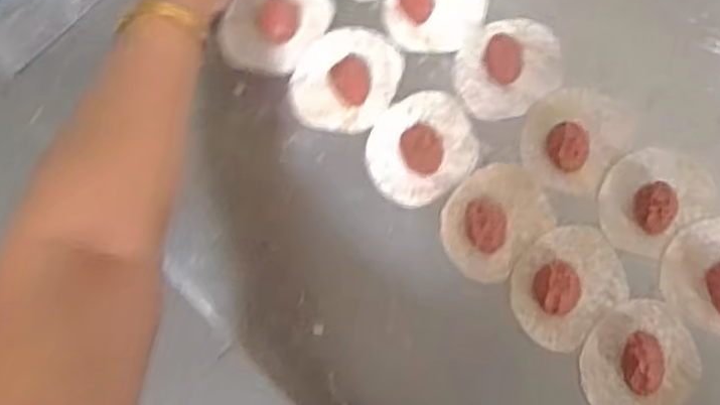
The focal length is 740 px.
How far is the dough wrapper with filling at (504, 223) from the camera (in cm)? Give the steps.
Edges: (452, 262), (535, 179)
Real size: about 8.8 cm
Size in the image = sqrt((535 - 452)^2 + (262 - 179)^2) = 117 px
Distance from the camera = focal length * real size / size in the image = 740 * 8.8 / 117 = 55.7 cm
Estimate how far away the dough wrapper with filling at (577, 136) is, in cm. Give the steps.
Edges: (598, 92), (548, 186)
Real size: about 8.1 cm
Size in the image = sqrt((598 - 548)^2 + (186 - 92)^2) = 106 px
Distance from the camera = focal length * real size / size in the image = 740 * 8.1 / 106 = 56.5 cm
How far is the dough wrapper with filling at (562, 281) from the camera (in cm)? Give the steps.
Edges: (521, 328), (608, 241)
Real size: about 8.9 cm
Size in the image = sqrt((608 - 521)^2 + (328 - 241)^2) = 123 px
Distance from the camera = focal length * real size / size in the image = 740 * 8.9 / 123 = 53.5 cm
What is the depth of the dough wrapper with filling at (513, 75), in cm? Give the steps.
Edges: (451, 71), (562, 71)
Real size: about 8.8 cm
Size in the image = 562 - 451 = 111 px
Distance from the camera = focal length * real size / size in the image = 740 * 8.8 / 111 = 58.7 cm
